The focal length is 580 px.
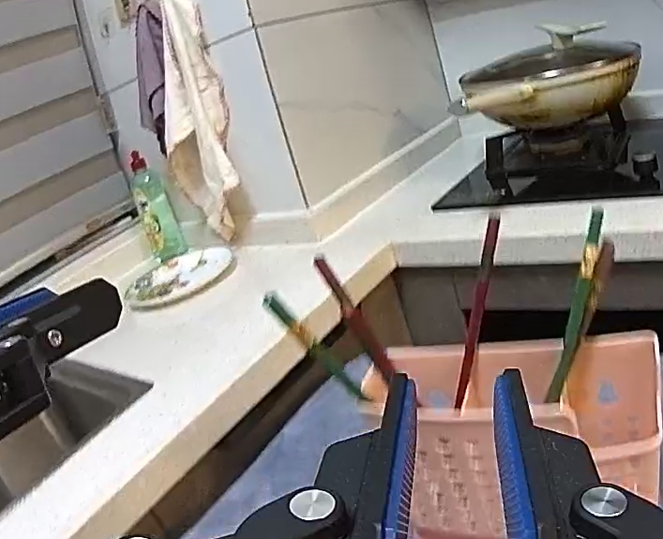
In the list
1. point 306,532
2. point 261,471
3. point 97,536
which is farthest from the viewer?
point 261,471

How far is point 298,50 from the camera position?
0.910 meters

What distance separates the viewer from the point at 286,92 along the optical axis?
0.892 metres

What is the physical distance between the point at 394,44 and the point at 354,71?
17.1 centimetres

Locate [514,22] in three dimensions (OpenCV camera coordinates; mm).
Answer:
(382, -544, 1143)

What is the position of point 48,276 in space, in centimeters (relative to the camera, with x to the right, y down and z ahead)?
(-55.9, 1.7, 104.2)

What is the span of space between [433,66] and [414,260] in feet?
2.051

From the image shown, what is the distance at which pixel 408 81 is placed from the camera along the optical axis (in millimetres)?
1177

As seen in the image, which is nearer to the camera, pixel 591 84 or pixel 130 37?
pixel 591 84

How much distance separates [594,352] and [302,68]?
73.0 centimetres

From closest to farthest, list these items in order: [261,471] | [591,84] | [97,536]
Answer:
[97,536], [261,471], [591,84]

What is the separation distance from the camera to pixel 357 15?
40.61 inches

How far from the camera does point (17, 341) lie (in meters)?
0.131

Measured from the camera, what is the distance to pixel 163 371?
27.40 inches

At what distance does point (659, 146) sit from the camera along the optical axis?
84.8 cm

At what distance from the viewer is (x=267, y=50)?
856 millimetres

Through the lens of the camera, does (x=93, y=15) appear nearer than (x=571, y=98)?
No

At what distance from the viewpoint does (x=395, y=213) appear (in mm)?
960

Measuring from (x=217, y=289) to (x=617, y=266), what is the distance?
0.583 meters

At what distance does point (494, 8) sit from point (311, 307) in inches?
33.13

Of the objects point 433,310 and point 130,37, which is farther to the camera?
point 130,37

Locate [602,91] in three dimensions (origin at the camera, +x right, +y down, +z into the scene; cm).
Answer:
(40.8, -27.6, 79.2)

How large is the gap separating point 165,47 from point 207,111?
13.7 cm
